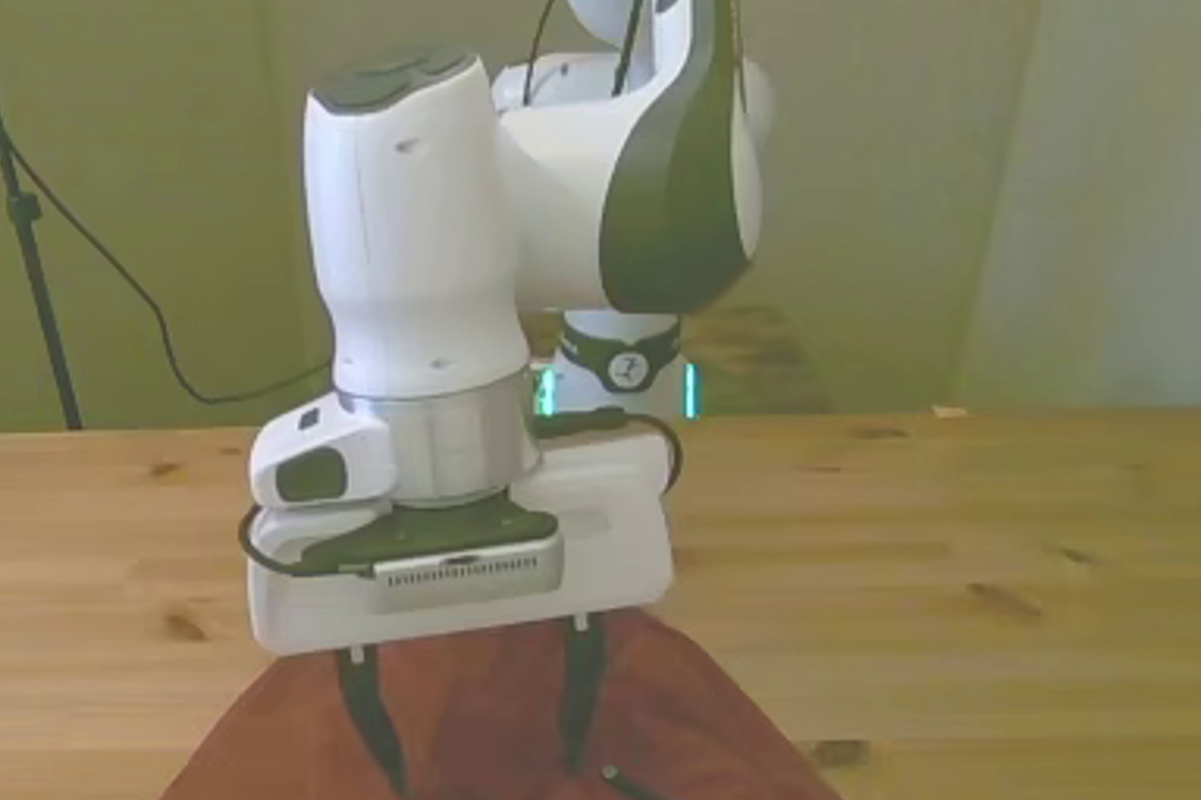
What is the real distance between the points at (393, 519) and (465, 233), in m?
0.137
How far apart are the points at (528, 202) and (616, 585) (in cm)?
18.0
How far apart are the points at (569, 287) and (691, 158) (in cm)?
7.8
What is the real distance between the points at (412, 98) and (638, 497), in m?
0.202
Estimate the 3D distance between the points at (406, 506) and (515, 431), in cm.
6.4
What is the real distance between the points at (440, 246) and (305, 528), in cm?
14.3
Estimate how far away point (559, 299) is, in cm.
56.3
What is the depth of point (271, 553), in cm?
55.4
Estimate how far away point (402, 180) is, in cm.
47.2
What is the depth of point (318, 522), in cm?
54.4
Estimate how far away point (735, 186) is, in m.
0.520
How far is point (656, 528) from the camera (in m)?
0.564
